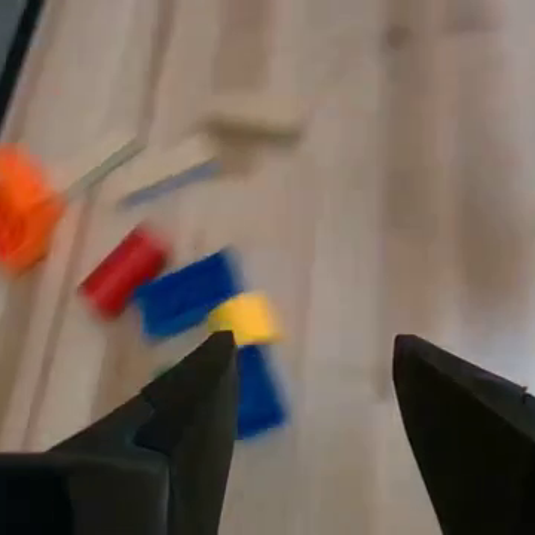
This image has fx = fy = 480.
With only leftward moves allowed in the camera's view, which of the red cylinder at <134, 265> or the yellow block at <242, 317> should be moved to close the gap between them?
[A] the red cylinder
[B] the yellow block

B

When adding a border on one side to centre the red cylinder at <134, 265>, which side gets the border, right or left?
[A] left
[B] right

A

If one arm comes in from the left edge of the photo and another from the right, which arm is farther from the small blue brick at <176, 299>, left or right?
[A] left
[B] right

B

